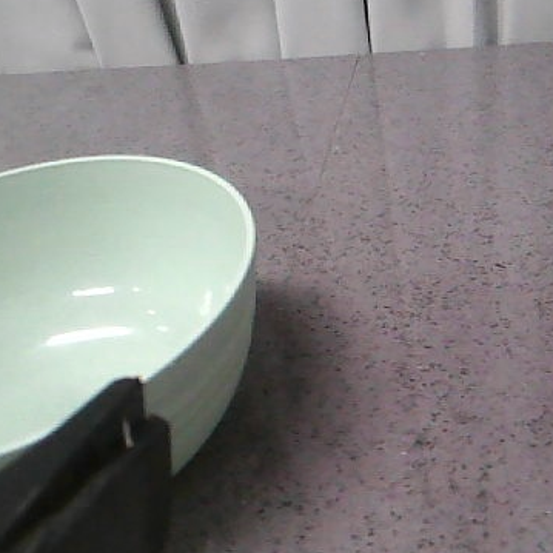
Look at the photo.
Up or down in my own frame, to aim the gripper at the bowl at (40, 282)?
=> Down.
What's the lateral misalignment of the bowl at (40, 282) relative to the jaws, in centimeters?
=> Left 16.7 centimeters.
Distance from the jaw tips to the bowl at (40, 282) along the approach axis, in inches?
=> Approximately 10.2 inches.
